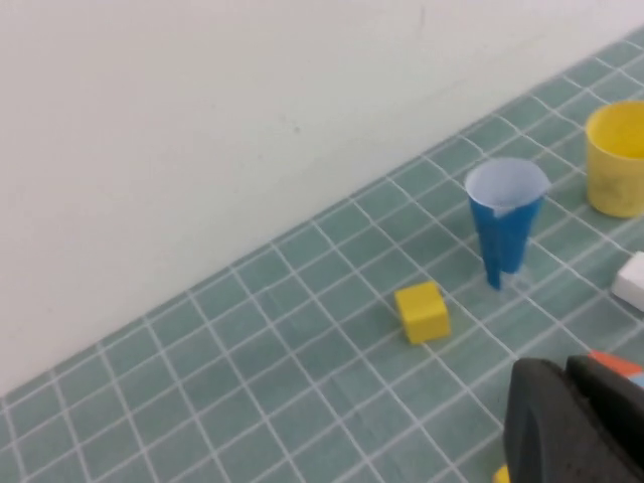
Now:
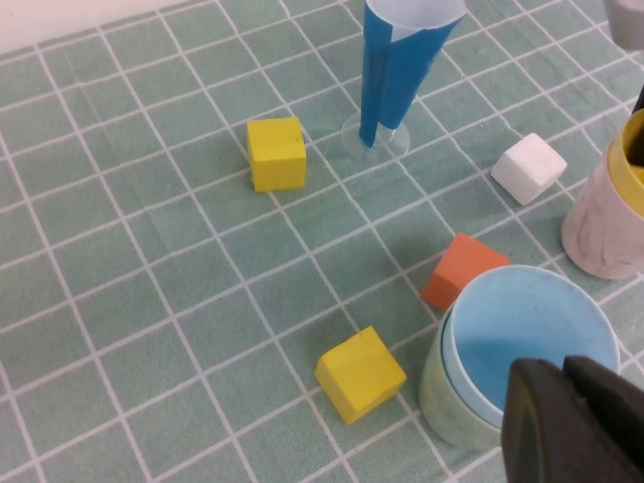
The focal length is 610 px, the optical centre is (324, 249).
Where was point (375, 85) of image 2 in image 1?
[489, 245]
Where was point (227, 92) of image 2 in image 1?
[374, 269]
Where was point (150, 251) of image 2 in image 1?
[339, 407]
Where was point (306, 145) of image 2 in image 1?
[445, 299]
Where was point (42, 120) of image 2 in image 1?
[245, 320]
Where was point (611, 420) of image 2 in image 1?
on the gripper
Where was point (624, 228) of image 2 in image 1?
out of view
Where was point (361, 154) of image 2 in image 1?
[493, 297]
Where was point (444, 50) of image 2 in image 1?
[547, 197]
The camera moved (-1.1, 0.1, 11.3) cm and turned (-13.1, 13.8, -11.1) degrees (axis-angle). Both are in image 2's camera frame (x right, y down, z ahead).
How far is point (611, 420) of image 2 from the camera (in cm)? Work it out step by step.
Match in image 1: it moves with the camera, so can't triangulate
Depth ≈ 9.3 cm
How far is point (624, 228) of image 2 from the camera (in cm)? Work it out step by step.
Match in image 1: out of view, so can't triangulate
Depth ≈ 38.3 cm
